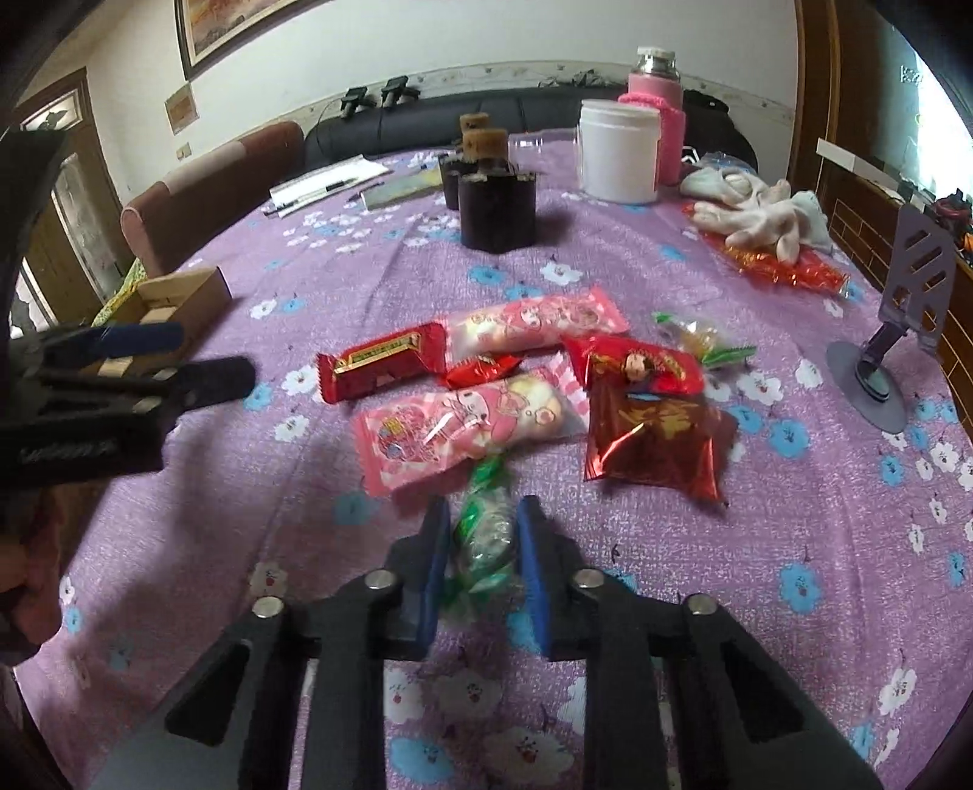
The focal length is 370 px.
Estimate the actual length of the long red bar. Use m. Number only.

0.066

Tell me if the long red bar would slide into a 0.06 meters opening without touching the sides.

Yes.

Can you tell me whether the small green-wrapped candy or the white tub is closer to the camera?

small green-wrapped candy

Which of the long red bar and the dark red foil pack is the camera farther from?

long red bar

